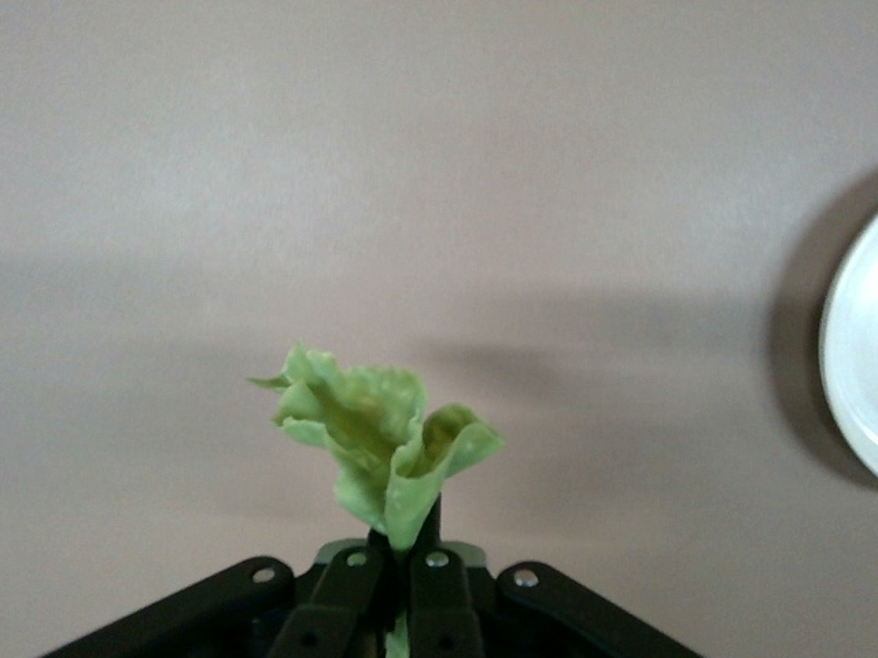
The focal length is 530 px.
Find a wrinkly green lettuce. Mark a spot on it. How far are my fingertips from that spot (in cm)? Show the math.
Where the fingertips would meet: pixel (409, 535), depth: about 16.4 cm
Wrinkly green lettuce: pixel (361, 411), depth: about 14.0 cm
Forward = object depth - fingertip depth = 14.0 - 16.4 = -2.4 cm
Right of the fingertips: about -1.1 cm
Down from the fingertips: about -4.2 cm
Distance = sqrt(forward^2 + right^2 + down^2) = sqrt((-2.4)^2 + (-1.1)^2 + (-4.2)^2) = 5.0 cm
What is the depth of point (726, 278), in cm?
29.3
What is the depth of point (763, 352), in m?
0.30
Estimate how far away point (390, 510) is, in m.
0.13
